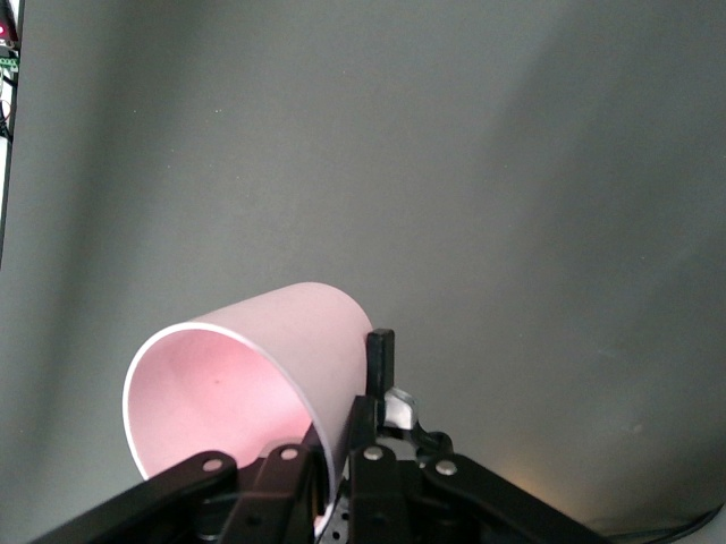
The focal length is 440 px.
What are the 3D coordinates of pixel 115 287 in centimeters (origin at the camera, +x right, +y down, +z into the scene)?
(-37.0, 2.0, 64.4)

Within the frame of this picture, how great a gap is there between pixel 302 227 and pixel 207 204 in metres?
0.130

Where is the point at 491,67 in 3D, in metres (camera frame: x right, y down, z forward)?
(0.137, -0.226, 0.477)

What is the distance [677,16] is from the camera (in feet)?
1.438

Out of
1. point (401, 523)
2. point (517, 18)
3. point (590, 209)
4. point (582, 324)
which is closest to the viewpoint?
point (401, 523)

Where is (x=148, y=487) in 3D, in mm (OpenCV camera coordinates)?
(-52, 51, 103)

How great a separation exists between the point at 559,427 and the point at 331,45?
0.594m

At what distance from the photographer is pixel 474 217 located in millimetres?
541

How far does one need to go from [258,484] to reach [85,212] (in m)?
0.631

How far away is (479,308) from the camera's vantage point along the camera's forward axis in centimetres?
58.2

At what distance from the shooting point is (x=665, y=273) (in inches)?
21.20

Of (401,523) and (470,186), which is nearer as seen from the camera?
(401,523)

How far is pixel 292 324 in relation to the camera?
0.549 ft

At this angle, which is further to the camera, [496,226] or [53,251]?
[53,251]

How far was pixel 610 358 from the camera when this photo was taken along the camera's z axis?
0.585 metres

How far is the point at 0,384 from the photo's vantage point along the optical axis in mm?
750

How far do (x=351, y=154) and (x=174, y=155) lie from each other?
0.227m

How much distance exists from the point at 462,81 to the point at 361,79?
0.371 ft

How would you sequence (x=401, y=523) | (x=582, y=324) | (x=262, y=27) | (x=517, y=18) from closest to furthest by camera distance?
1. (x=401, y=523)
2. (x=517, y=18)
3. (x=262, y=27)
4. (x=582, y=324)

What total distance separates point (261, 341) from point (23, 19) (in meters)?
0.613

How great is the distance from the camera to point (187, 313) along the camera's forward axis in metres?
0.644

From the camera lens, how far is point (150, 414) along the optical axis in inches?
6.94

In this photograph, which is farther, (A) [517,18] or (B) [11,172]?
(B) [11,172]
